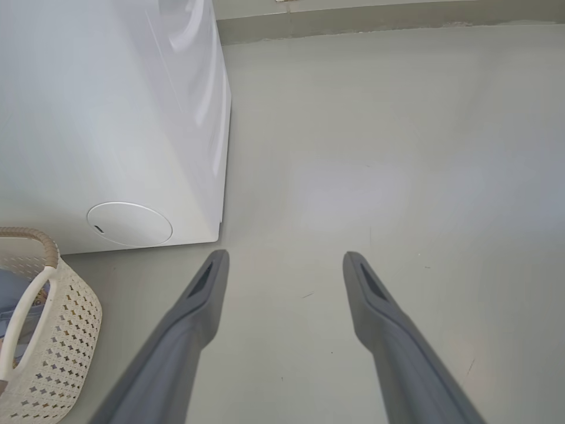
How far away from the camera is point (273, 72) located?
0.751 meters

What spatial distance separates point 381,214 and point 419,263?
0.317ft

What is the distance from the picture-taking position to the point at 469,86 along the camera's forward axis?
0.655m

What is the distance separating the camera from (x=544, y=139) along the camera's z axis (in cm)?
53.8

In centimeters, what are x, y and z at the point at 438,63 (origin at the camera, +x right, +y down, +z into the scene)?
(39.0, -37.2, 71.6)

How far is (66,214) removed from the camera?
0.357 metres

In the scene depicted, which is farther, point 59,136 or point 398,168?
point 398,168

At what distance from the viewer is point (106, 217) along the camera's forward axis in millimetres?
369

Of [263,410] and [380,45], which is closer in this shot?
[263,410]

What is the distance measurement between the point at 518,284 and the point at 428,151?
269mm

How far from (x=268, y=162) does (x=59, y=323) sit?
0.397 meters

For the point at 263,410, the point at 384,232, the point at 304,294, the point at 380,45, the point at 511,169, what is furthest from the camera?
the point at 380,45

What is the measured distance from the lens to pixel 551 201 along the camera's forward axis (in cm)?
45.7

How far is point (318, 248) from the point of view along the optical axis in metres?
0.441

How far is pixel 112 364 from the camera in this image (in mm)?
362

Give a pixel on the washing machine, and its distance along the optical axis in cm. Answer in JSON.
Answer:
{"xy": [77, 118], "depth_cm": 25.1}

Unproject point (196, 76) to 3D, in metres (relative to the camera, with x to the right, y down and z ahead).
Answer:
(-0.111, -0.175, 0.368)

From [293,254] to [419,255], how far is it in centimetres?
18.2
